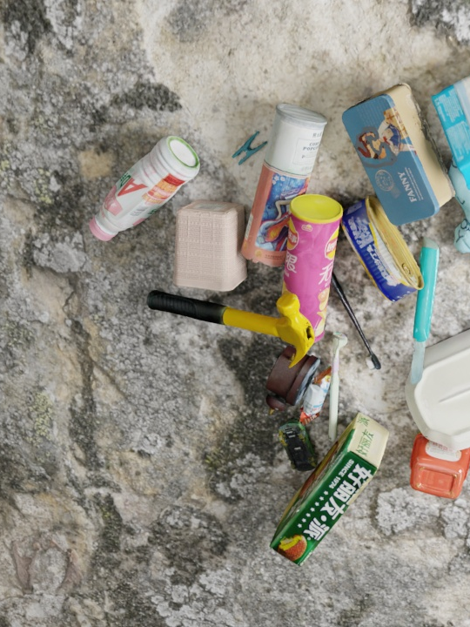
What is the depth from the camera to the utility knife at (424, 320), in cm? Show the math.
Edges: (430, 239), (417, 383)
Physical size across the line of sight ~ 20.7 cm
Size in pixels = sqrt((430 - 417)**2 + (383 - 239)**2) = 145 px
Focal length ~ 800 px
Depth = focal length * physical size / size in pixels = 800 * 20.7 / 145 = 114.2 cm
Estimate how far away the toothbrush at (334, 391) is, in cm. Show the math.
Edges: (341, 332), (328, 437)
Physical size across the line of sight ~ 16.4 cm
Size in pixels = sqrt((341 - 328)**2 + (437 - 332)**2) = 106 px
Depth = focal length * physical size / size in pixels = 800 * 16.4 / 106 = 123.8 cm
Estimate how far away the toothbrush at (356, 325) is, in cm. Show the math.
Edges: (333, 273), (377, 369)
Physical size across the line of sight ~ 15.7 cm
Size in pixels = sqrt((377 - 333)**2 + (369 - 273)**2) = 106 px
Depth = focal length * physical size / size in pixels = 800 * 15.7 / 106 = 118.5 cm
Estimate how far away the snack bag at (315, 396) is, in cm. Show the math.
Edges: (327, 367), (305, 425)
Physical size across the line of sight ~ 9.6 cm
Size in pixels = sqrt((327 - 305)**2 + (425 - 367)**2) = 62 px
Depth = focal length * physical size / size in pixels = 800 * 9.6 / 62 = 123.9 cm
